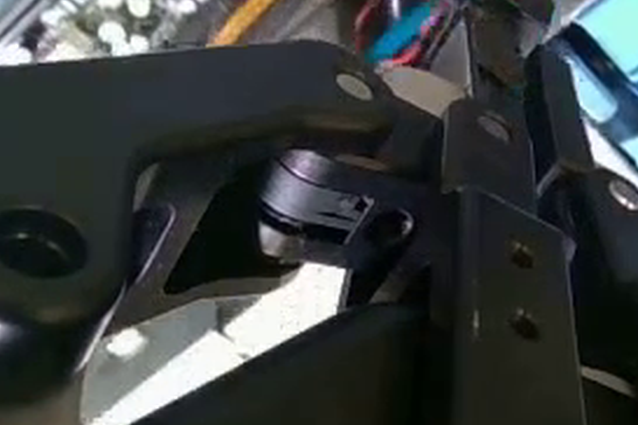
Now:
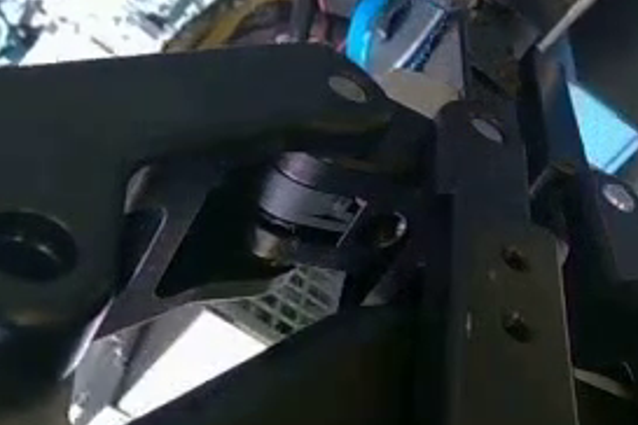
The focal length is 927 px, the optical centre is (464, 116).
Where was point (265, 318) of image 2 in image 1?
hidden
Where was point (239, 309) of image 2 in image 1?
hidden
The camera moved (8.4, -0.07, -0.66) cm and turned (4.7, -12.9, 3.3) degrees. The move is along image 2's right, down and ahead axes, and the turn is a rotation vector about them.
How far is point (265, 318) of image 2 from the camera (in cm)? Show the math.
Same point in image 1: hidden, so can't triangulate
Depth by eye ≈ 23.0 cm
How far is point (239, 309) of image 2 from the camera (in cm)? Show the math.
Same point in image 1: hidden, so can't triangulate
Depth by eye ≈ 22.4 cm
